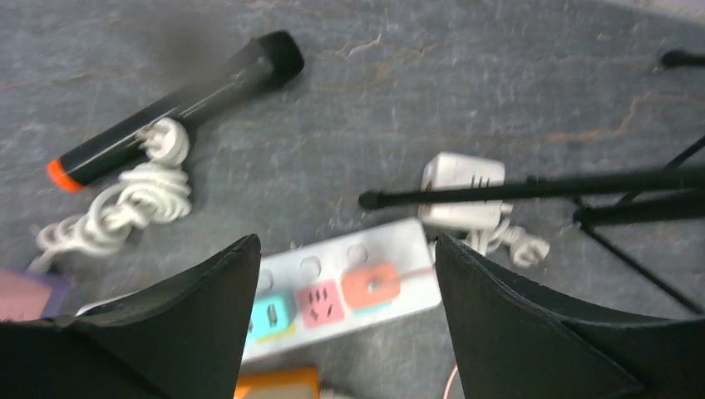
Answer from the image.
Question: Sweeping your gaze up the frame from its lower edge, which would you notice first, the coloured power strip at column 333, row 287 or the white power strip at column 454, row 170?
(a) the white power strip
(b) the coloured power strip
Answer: b

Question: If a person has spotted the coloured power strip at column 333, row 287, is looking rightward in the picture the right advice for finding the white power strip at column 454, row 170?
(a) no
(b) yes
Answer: b

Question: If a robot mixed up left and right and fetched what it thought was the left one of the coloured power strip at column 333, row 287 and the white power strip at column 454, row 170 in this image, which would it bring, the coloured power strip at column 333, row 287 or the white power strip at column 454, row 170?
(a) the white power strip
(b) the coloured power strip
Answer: a

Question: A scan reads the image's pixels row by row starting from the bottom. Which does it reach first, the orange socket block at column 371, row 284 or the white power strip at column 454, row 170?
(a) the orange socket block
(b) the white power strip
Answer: a

